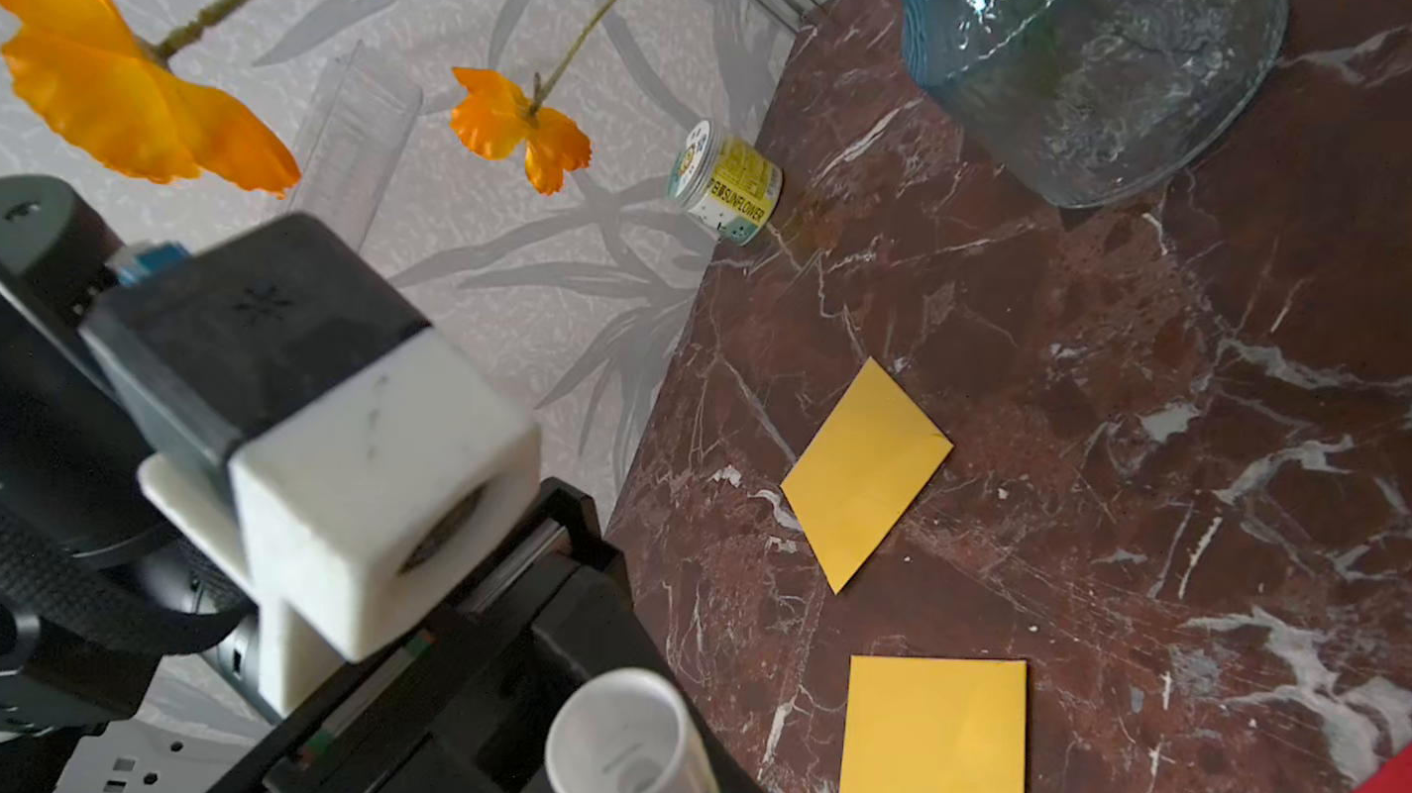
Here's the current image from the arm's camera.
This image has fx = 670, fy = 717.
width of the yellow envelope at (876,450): 10.8 centimeters
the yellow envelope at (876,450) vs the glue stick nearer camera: the glue stick
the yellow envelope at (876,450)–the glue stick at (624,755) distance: 33.8 centimeters
